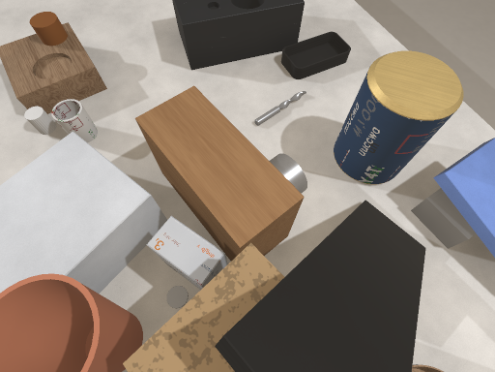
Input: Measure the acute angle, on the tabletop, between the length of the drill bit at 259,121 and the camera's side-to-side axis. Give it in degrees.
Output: 39
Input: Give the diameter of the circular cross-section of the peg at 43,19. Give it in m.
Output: 0.03
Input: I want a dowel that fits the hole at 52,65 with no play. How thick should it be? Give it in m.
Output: 0.04
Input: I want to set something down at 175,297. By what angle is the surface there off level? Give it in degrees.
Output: 0
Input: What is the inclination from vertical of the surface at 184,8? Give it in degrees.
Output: 90
